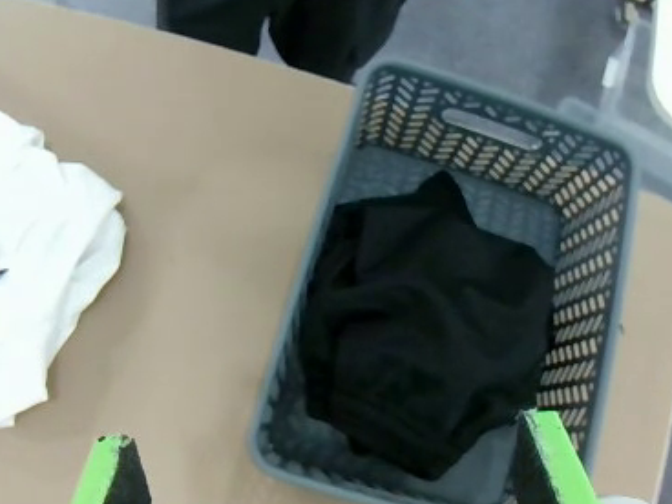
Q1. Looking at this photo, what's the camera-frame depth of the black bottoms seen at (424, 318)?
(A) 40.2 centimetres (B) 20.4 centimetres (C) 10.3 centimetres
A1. A

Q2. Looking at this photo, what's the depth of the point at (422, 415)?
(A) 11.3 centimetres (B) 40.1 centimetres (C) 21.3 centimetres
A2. B

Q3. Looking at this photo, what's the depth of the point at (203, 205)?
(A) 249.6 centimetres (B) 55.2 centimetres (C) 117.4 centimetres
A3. B

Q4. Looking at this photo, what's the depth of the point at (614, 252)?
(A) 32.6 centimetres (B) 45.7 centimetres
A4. B

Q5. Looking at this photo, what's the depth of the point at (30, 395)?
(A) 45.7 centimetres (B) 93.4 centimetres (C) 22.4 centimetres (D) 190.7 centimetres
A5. A

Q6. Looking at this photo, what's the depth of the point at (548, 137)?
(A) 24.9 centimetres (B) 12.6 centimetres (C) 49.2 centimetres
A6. C

